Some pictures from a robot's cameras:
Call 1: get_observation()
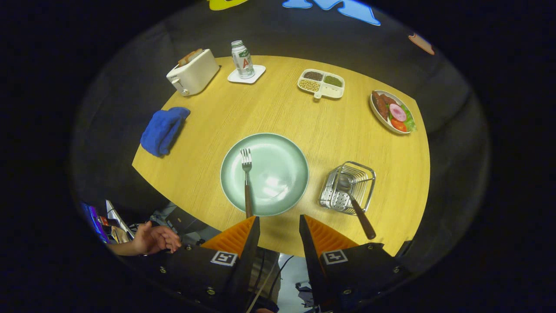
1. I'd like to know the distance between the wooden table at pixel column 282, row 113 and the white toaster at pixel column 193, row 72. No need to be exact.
~39 centimetres
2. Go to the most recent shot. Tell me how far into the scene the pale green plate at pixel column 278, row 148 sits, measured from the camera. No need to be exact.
~34 centimetres
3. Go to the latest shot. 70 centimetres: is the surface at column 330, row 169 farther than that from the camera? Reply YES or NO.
NO
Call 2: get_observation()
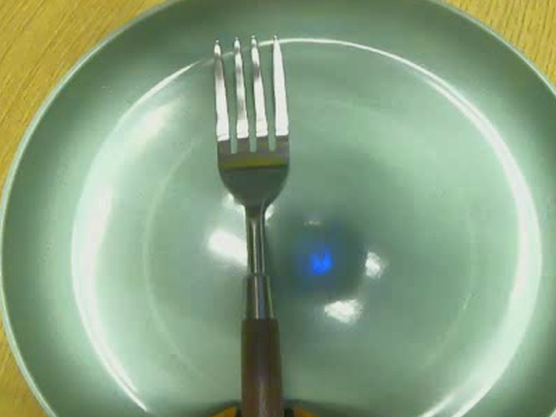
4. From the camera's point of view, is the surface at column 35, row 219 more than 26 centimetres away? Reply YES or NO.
NO
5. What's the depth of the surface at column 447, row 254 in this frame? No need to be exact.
~15 centimetres
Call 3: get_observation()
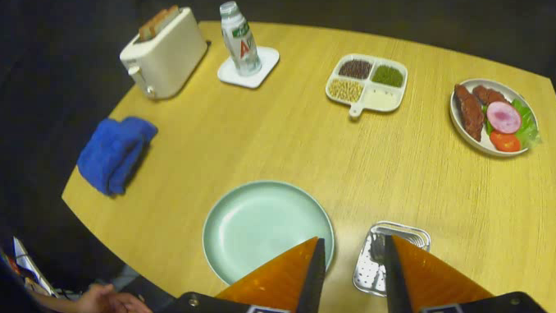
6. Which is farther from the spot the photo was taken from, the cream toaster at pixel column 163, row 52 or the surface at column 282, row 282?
The cream toaster at pixel column 163, row 52
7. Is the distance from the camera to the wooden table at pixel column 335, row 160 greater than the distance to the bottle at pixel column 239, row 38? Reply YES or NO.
NO
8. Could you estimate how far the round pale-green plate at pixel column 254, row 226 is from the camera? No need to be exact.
~40 centimetres
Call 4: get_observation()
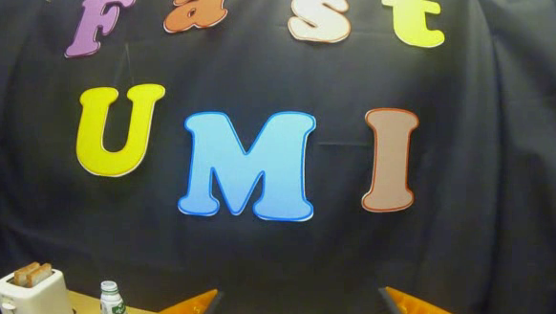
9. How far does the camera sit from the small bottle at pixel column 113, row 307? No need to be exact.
~53 centimetres
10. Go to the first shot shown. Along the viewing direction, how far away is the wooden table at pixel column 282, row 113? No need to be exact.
~39 centimetres
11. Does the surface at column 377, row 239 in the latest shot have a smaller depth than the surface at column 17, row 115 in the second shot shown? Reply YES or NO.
NO
